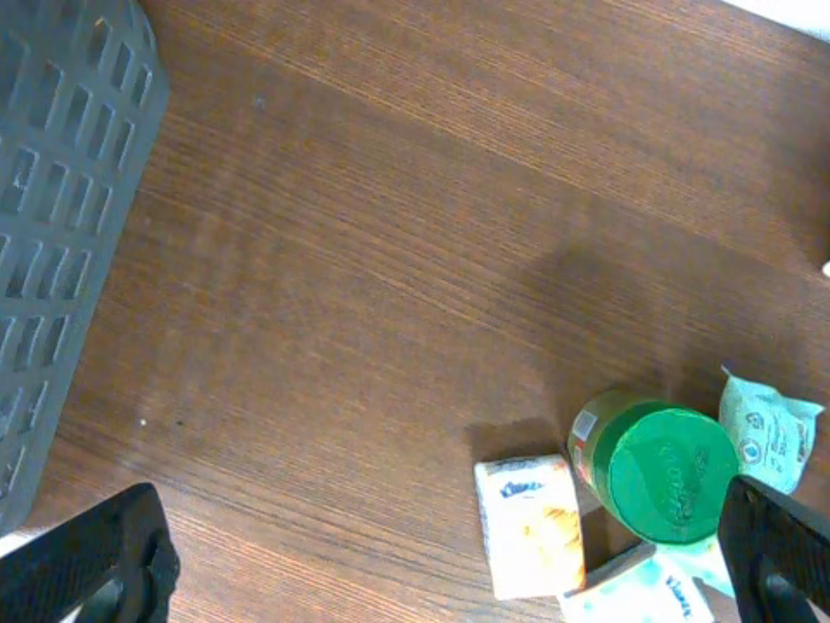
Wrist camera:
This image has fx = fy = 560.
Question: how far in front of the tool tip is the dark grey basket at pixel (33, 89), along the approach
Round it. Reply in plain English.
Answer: Along where the gripper points, the separation between its tips and the dark grey basket at pixel (33, 89) is 17cm.

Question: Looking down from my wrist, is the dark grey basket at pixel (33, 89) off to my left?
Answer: Yes.

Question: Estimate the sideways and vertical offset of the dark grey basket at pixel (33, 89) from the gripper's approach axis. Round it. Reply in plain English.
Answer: The sideways and vertical offset from the gripper's axis to the dark grey basket at pixel (33, 89) is 17cm left and 5cm up.

